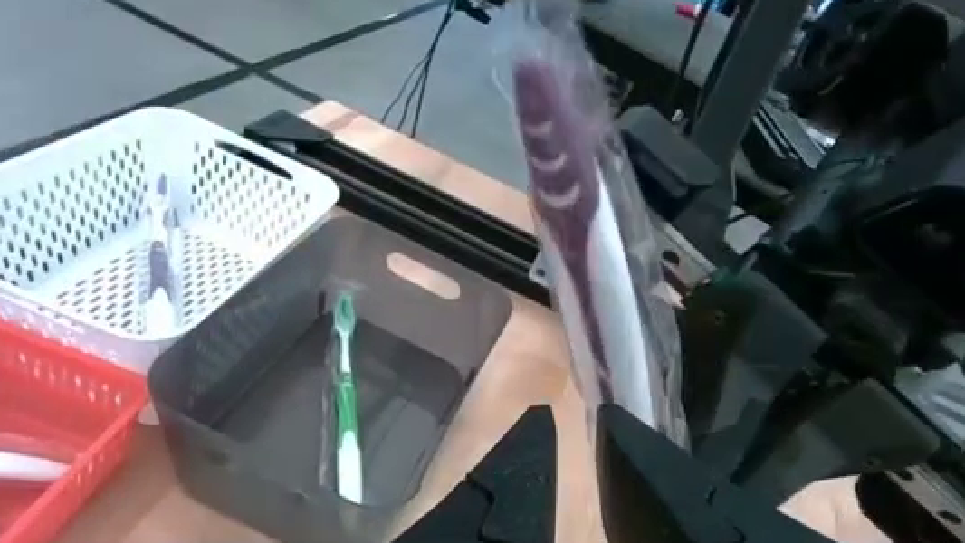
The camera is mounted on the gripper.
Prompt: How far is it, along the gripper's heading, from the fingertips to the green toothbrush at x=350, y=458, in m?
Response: 0.201 m

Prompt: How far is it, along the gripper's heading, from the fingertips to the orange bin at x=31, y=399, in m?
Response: 0.165 m

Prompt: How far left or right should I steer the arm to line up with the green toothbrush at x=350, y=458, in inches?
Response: Left: 4.3 in

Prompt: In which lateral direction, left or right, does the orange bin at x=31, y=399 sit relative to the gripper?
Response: Left

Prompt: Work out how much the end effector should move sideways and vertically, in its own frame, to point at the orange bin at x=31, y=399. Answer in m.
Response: Left: 0.256 m, down: 0.081 m

